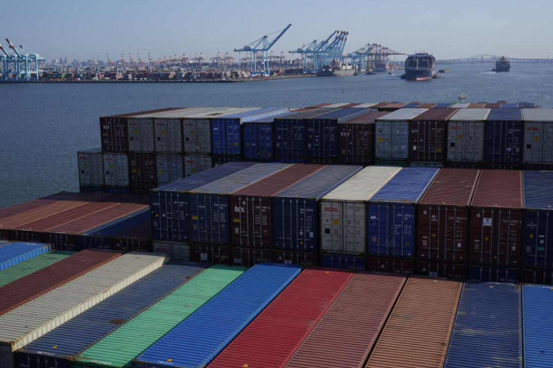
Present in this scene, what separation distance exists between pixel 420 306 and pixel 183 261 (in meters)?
12.2

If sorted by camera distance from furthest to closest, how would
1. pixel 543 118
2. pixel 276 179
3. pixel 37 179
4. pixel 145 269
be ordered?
pixel 37 179 → pixel 543 118 → pixel 276 179 → pixel 145 269

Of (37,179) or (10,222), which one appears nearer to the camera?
(10,222)

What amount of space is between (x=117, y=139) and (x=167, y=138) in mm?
4095

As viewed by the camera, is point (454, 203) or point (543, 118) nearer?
point (454, 203)

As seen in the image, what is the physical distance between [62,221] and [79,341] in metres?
16.5

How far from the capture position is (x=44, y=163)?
241 feet

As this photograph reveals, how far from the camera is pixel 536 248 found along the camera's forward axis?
76.1 feet

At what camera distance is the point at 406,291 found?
22.5m

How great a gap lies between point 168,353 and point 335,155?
898 inches

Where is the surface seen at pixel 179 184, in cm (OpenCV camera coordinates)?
(-516, 2, 2966)

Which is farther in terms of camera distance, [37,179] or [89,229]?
[37,179]

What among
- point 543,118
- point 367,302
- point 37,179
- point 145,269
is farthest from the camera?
point 37,179

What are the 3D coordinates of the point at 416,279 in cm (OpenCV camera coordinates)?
(592, 406, 2361)

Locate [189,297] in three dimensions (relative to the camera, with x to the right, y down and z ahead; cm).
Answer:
(-353, 460, 2259)

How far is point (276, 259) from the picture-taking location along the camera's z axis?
26766mm

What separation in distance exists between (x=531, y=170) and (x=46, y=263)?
2720 cm

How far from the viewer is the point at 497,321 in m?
19.5

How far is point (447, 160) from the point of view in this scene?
119ft

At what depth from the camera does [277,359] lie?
17.4 meters

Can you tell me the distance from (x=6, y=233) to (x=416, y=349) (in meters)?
25.3

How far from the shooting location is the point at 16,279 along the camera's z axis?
989 inches

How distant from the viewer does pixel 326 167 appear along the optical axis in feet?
111
